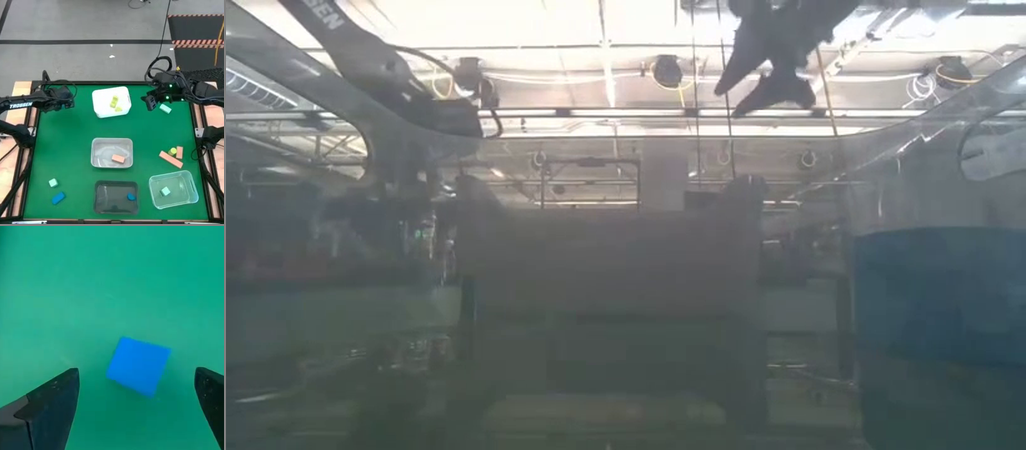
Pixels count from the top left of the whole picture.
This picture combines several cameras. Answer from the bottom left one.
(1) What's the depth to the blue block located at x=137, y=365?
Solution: 13.0cm.
